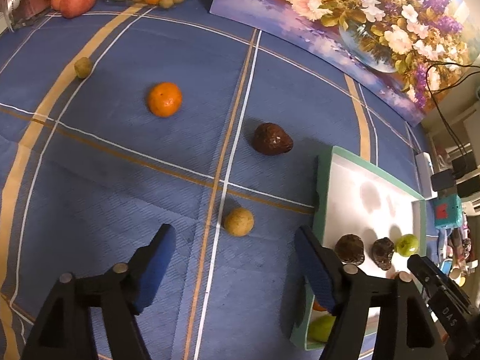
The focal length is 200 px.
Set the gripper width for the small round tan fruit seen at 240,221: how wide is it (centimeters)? 2.4 cm
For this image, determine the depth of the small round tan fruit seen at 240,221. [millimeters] 169 mm
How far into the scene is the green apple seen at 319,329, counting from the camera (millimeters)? 149 mm
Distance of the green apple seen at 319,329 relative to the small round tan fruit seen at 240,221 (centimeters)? 14.7 cm
